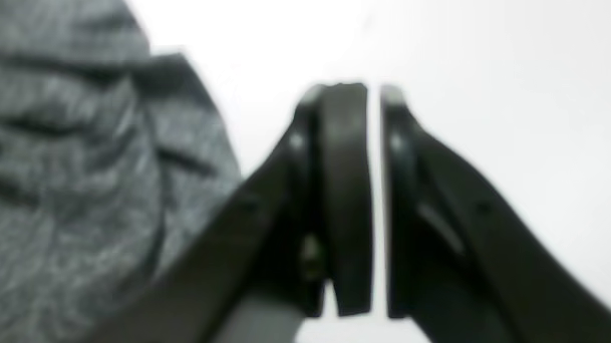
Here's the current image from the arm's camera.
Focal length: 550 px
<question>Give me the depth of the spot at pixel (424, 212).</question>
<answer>About 8.8 centimetres</answer>
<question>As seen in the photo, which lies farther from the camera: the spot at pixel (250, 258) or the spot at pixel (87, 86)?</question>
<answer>The spot at pixel (87, 86)</answer>
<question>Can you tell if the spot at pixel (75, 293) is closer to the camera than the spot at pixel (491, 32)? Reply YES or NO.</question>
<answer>YES</answer>
